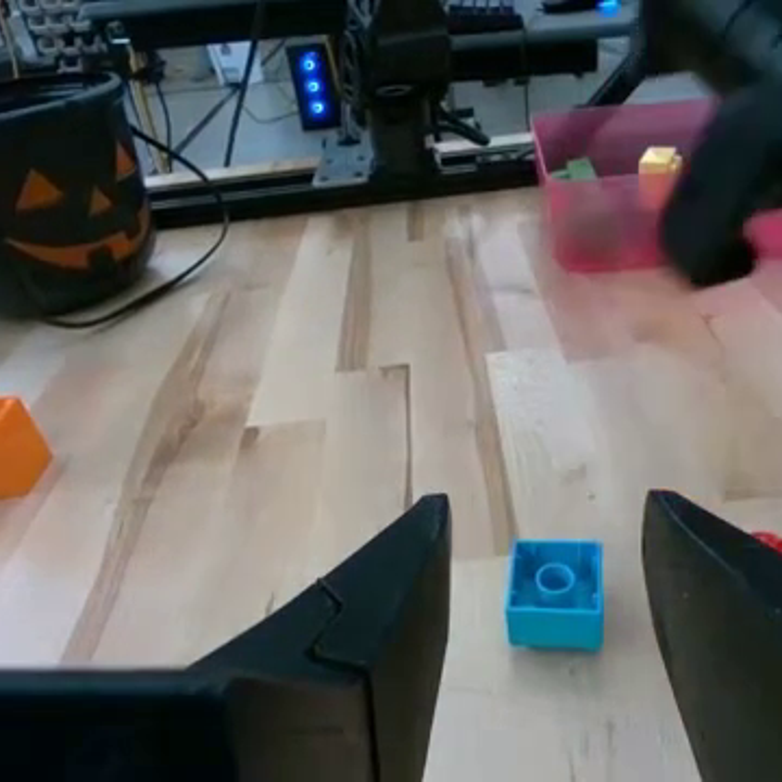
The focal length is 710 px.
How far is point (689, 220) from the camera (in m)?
0.201
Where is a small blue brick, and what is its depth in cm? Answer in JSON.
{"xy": [557, 565], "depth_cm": 24.5}
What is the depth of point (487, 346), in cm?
41.5
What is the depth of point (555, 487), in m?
0.311
